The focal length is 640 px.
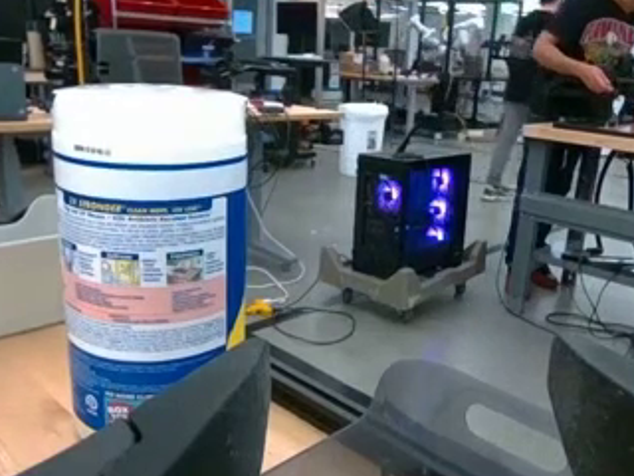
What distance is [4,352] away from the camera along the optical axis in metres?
0.52

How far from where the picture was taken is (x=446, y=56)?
4787 mm

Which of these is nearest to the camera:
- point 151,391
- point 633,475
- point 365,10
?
point 633,475

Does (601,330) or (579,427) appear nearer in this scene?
(579,427)

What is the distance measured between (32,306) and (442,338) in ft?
6.63

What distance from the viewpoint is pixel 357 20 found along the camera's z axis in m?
4.80

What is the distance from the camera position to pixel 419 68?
482.6 centimetres

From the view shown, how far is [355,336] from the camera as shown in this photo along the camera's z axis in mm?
2405

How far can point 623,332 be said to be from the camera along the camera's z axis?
8.112 feet

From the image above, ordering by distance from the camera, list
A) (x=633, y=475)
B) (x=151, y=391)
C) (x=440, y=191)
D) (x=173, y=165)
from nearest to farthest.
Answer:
(x=633, y=475) < (x=173, y=165) < (x=151, y=391) < (x=440, y=191)

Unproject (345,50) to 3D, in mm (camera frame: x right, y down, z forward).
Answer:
(225, -1427, 4970)

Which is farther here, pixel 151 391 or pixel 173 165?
pixel 151 391

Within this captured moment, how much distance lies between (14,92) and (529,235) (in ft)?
7.03

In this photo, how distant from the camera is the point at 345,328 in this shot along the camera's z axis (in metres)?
2.47

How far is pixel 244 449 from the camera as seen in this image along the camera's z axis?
0.09 meters

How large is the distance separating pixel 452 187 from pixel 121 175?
2.26m

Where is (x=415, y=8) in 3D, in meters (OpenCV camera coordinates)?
(0.740, -1.713, 4.855)

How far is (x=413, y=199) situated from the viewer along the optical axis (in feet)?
7.73

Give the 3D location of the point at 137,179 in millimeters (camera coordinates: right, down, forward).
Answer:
(-92, -30, 338)

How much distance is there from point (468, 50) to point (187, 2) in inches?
85.63

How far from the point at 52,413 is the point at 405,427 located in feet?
0.78

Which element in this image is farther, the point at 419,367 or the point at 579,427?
the point at 419,367

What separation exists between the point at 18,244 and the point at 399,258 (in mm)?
1947
